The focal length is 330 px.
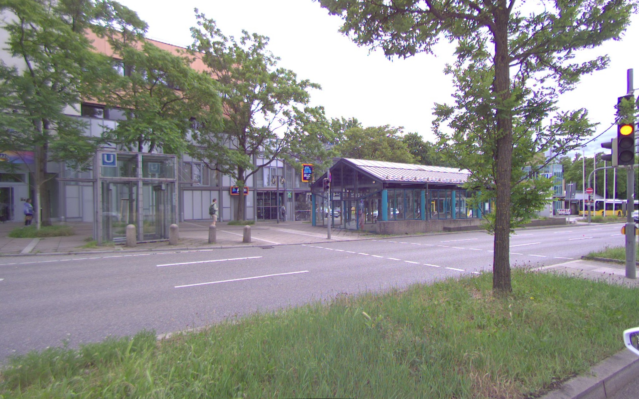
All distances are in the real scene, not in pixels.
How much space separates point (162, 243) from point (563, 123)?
501 inches

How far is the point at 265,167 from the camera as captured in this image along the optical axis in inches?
1278

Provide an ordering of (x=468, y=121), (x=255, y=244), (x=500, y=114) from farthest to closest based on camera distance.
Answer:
(x=255, y=244), (x=468, y=121), (x=500, y=114)

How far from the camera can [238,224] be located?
2282cm

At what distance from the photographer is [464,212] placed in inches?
951

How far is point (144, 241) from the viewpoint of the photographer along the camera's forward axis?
12840 mm

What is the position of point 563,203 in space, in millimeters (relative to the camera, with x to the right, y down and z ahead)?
(47500, 240, 64384)

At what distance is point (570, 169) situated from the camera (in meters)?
77.4

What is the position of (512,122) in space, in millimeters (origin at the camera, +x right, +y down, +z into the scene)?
(3047, -1226, 5240)

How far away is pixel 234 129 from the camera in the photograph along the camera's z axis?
2431 centimetres

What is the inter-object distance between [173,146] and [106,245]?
5541 mm

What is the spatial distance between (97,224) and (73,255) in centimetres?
200

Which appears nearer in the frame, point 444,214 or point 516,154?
point 516,154

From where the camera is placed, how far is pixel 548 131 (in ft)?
15.7

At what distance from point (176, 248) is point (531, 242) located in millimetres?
13938

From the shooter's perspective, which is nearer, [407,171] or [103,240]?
[103,240]

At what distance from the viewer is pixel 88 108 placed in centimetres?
2906

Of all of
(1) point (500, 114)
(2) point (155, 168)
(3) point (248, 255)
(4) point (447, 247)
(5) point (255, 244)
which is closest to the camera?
(1) point (500, 114)

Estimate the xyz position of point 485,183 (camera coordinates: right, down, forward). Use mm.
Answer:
(2283, -248, 4591)

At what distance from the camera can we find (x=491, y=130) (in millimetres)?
4407

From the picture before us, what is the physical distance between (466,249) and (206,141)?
19805 millimetres

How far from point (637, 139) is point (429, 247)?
21.2 ft
